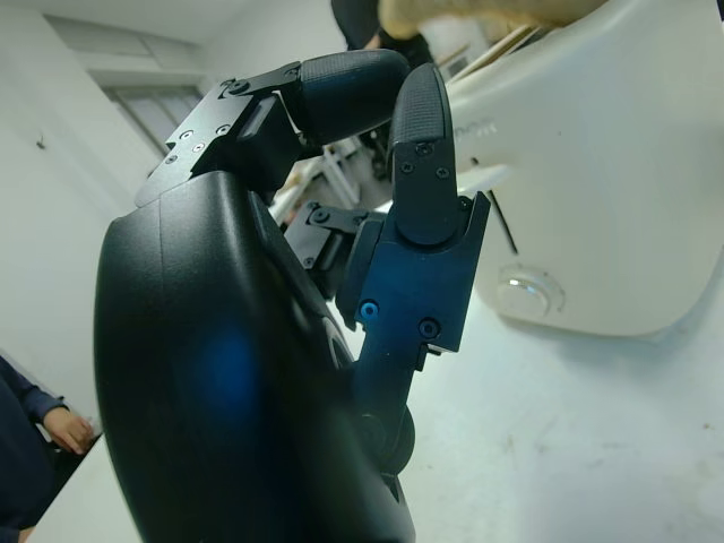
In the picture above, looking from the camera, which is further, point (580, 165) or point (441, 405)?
point (441, 405)

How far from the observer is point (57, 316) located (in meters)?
1.357

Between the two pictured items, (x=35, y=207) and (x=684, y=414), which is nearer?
(x=684, y=414)

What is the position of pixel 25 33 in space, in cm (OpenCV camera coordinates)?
(-170.9, -119.6, 166.4)

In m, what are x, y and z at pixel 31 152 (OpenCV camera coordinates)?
(-1.467, -0.504, 1.497)

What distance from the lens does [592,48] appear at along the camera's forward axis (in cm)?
12.0

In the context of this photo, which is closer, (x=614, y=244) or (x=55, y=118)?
(x=614, y=244)

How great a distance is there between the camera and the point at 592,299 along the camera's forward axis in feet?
0.603

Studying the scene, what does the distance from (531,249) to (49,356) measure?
172.5cm

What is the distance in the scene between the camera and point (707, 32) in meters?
0.134

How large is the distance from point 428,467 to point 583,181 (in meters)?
0.177

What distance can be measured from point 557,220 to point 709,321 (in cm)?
11.2

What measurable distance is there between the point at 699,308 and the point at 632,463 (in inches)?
4.08

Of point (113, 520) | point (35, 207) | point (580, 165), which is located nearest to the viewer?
point (580, 165)

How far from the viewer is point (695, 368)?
0.549 feet

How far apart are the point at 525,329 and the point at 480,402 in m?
0.065

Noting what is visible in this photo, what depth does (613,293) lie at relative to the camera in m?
0.175

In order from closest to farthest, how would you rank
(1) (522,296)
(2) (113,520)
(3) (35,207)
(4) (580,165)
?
(4) (580,165), (1) (522,296), (2) (113,520), (3) (35,207)

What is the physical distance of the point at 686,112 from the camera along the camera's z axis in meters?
0.139

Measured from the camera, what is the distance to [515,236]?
0.188 metres

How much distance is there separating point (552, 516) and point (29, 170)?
2.090 meters

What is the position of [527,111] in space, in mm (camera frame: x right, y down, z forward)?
(74, -64, 141)

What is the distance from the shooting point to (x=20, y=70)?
1582 millimetres
